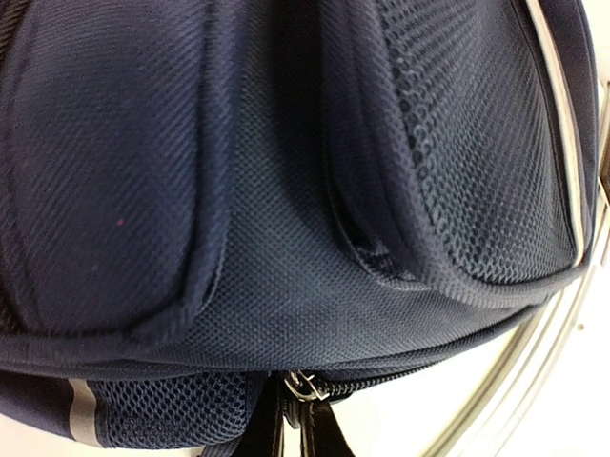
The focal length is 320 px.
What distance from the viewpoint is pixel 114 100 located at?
59 mm

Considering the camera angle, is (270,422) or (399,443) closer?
(270,422)

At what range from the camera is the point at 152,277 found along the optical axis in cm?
6.5

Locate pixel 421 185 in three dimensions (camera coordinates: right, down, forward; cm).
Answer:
(2.5, -0.8, 6.2)

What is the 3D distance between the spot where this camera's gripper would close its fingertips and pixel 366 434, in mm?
130

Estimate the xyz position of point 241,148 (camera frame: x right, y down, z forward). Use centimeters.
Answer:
(-1.2, -1.6, 6.8)

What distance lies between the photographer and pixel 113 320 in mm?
63

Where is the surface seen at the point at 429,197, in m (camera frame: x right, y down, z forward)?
(0.027, -0.005, 0.063)

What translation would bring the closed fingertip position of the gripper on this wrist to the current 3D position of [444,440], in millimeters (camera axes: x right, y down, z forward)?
(113, 115, 99)

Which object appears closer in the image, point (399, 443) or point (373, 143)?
point (373, 143)

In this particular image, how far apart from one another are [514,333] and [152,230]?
0.28 m

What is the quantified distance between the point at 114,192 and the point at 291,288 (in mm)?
45

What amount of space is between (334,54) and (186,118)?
0.03m

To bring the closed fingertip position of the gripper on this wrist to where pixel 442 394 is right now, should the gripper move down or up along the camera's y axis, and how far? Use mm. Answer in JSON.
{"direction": "down", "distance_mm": 73}

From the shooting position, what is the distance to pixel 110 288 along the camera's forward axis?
0.06 meters

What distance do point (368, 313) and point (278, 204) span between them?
0.115 feet

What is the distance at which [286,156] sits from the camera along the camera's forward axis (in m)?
0.07

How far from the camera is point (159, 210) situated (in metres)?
0.06

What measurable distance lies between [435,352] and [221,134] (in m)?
0.08

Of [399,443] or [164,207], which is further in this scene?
[399,443]

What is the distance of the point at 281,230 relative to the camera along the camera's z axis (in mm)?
72

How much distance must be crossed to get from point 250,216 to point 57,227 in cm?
4.5

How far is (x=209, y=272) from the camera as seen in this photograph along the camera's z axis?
6.6 cm

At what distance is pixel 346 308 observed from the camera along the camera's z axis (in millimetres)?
77

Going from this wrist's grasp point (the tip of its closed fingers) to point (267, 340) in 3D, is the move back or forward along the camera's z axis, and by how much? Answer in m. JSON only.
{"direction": "back", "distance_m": 0.019}
